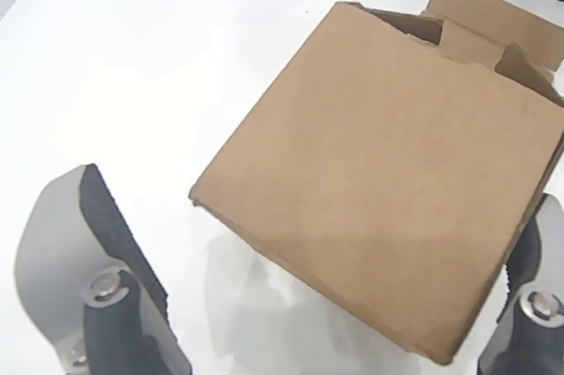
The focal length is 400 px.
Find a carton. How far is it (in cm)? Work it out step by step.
Location: (389, 182)
Opposite edges: (290, 60), (528, 219)
Apparent size = sqrt((528 - 290)^2 + (219 - 60)^2) = 286 px
Physical size: about 7.9 cm
Distance from the camera = focal length * physical size / apparent size = 400 * 7.9 / 286 = 11.0 cm
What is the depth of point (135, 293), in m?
0.081
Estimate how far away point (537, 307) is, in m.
0.082
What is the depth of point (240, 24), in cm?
23.2
